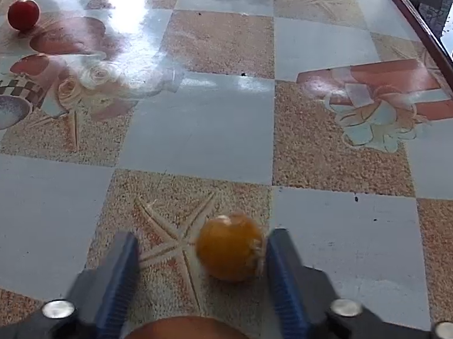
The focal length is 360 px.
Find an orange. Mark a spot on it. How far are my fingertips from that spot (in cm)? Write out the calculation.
Where the fingertips would meet: at (202, 250), depth ≈ 12.9 cm
Orange: at (230, 243), depth ≈ 11.1 cm
Ahead = object depth − fingertip depth = 11.1 − 12.9 = -1.8 cm
Right of the fingertips ≈ 0.9 cm
Down from the fingertips ≈ -0.7 cm
Total distance = √(ahead² + right² + down²) = √((-1.8)² + 0.9² + (-0.7)²) = 2.1 cm
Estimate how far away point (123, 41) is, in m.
0.21
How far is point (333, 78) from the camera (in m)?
0.18
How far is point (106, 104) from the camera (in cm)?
17.5
